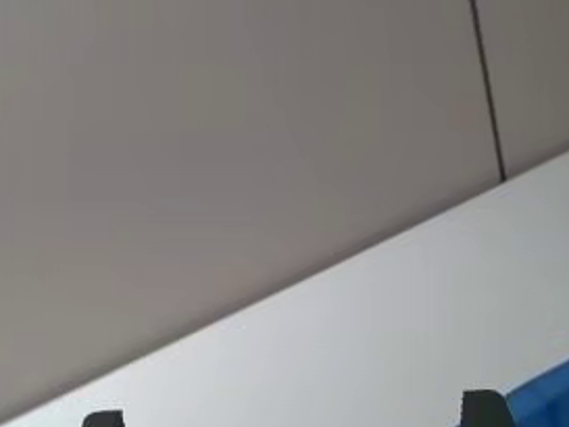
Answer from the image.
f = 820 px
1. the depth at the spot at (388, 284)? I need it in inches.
It's about 22.1 in away.
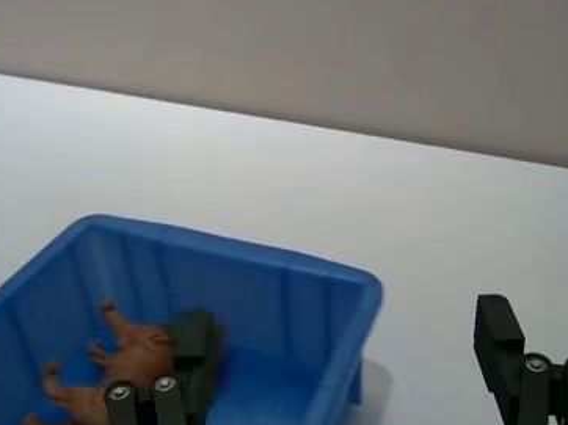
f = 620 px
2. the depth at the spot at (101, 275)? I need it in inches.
It's about 14.6 in away.
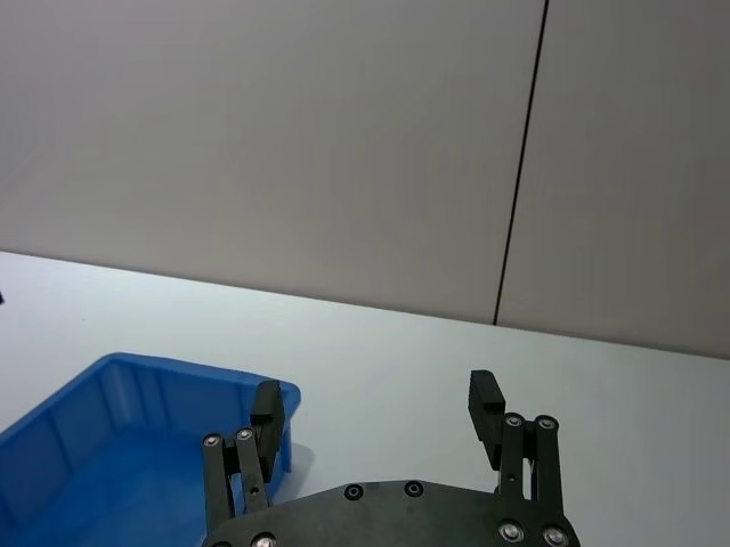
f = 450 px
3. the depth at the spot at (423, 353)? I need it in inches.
It's about 20.4 in away.
